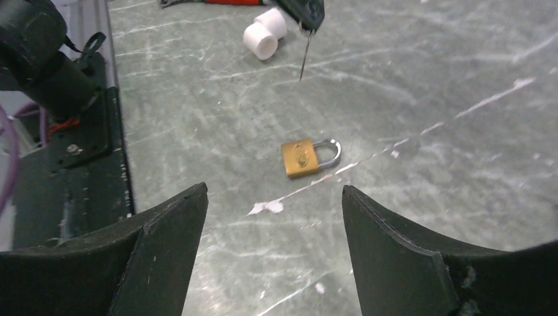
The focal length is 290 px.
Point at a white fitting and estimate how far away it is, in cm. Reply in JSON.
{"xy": [266, 31], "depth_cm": 35.1}
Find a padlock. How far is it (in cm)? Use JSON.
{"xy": [303, 164], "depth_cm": 27.1}
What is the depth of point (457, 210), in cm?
24.0
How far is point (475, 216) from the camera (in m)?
0.236
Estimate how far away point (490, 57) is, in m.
0.322
